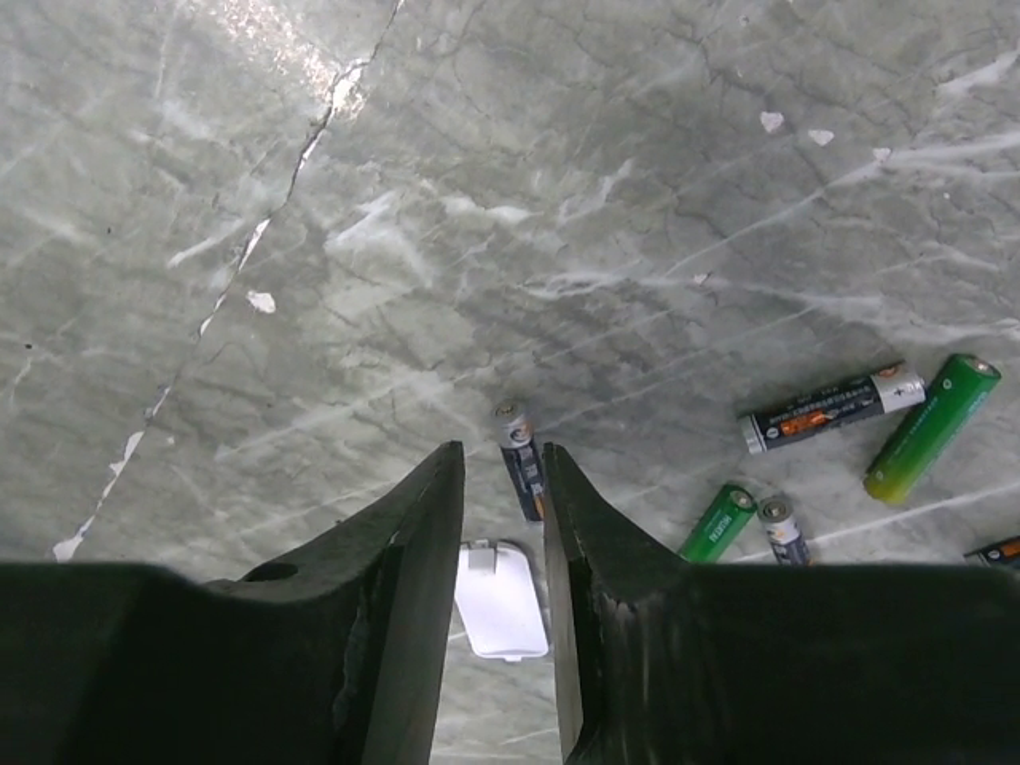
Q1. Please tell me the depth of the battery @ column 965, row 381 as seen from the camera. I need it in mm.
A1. 146 millimeters.

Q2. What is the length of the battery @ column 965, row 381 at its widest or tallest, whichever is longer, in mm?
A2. 43 millimeters.

